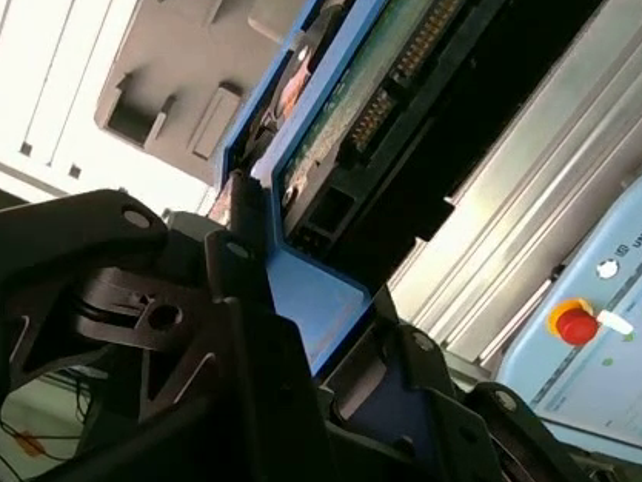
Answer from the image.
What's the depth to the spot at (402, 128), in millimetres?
~127 mm.
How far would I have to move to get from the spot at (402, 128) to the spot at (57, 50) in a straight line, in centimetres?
~37.7 cm.
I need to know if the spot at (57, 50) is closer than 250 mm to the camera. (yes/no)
No.
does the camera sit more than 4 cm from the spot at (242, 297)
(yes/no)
Yes.
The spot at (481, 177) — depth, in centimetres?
~49.8 cm.
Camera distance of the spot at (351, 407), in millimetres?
~125 mm.
